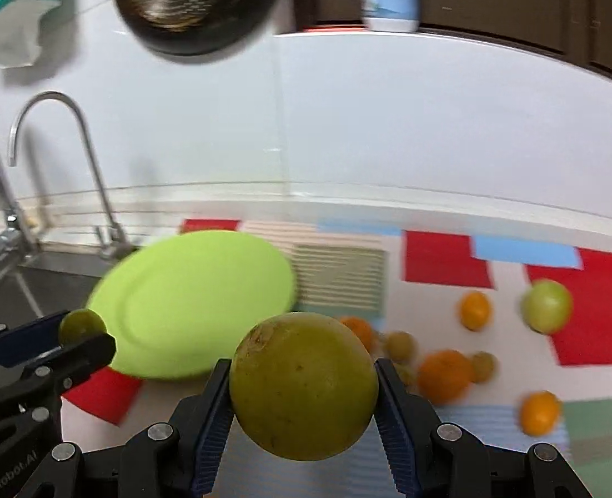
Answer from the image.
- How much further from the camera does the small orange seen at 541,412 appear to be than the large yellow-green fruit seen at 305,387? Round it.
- About 9 cm
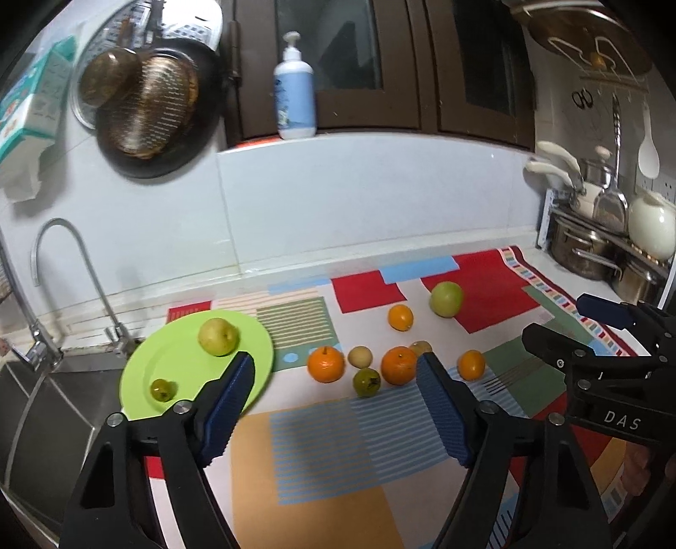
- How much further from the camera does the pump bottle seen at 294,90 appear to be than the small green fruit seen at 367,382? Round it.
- About 6 cm
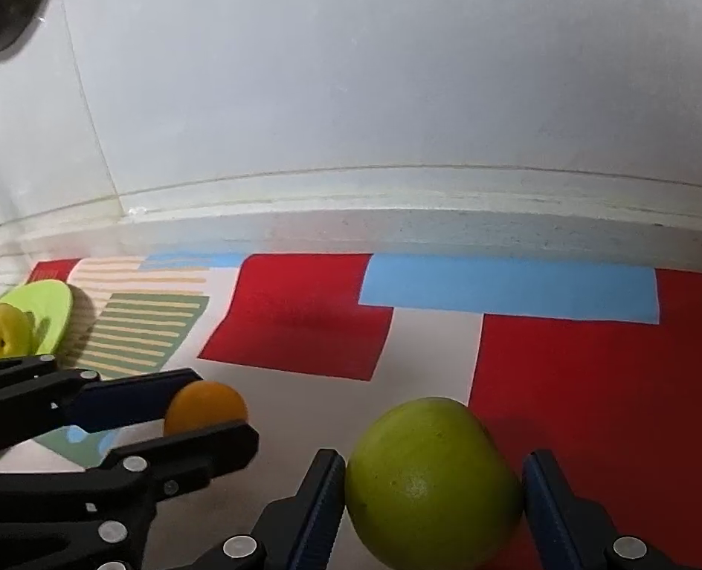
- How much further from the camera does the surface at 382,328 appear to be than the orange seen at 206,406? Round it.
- About 8 cm
